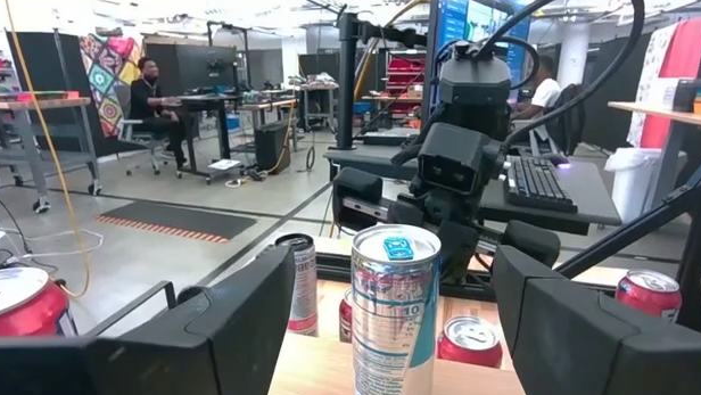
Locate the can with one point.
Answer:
[394, 309]

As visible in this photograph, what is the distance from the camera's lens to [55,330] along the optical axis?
0.196 meters

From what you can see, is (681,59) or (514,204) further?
(681,59)

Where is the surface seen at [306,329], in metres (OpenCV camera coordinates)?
(-0.063, 0.189, 0.527)

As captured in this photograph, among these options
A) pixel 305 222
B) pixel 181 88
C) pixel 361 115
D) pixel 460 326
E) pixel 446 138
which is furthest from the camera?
pixel 361 115

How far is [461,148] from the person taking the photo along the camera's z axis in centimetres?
27.2

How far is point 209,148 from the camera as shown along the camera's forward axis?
496.5 cm

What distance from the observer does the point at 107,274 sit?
2.323 metres

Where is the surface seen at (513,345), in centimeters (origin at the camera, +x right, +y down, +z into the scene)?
(3.9, 3.6, 8.8)

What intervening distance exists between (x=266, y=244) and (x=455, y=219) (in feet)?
8.433

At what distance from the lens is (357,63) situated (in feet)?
3.633

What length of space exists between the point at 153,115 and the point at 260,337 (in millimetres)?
4557

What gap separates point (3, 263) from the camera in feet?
7.971

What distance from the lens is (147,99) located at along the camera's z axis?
3852 millimetres

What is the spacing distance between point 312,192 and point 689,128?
3.118 meters

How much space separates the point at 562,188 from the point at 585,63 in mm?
5020

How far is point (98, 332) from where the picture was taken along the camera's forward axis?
30.2 centimetres

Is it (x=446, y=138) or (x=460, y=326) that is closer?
(x=446, y=138)
